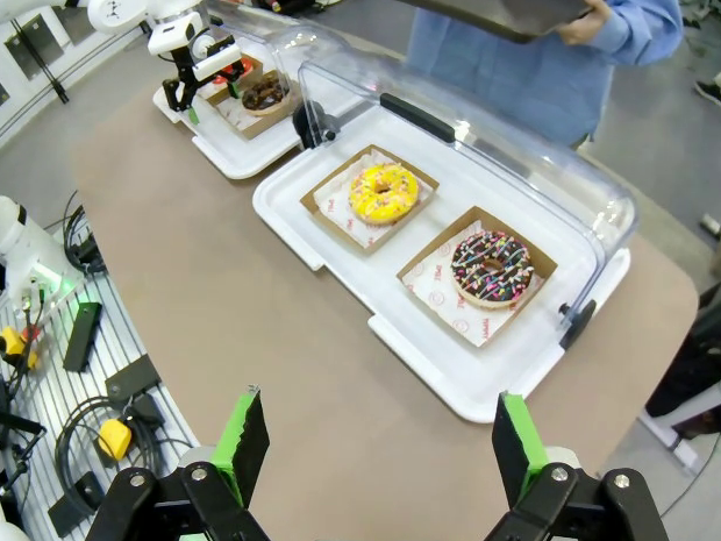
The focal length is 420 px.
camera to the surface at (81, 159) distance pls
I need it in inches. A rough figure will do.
32 in
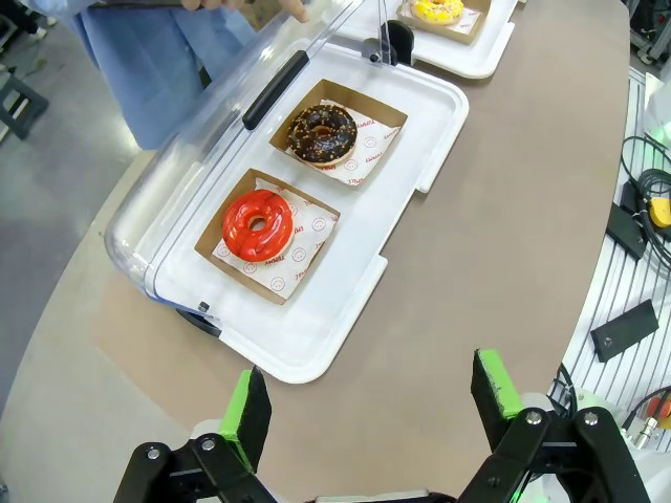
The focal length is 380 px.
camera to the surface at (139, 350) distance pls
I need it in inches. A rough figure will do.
18 in
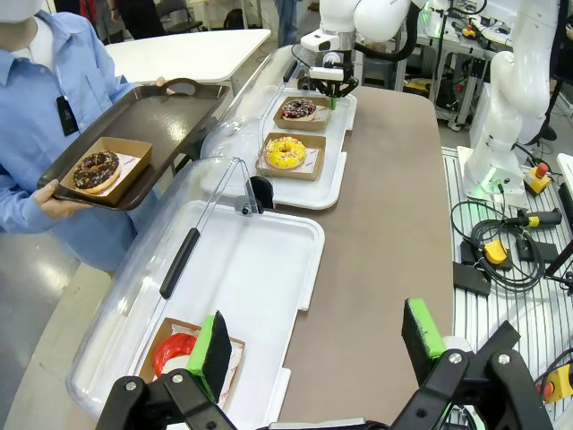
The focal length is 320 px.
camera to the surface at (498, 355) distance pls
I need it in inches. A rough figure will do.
3 in
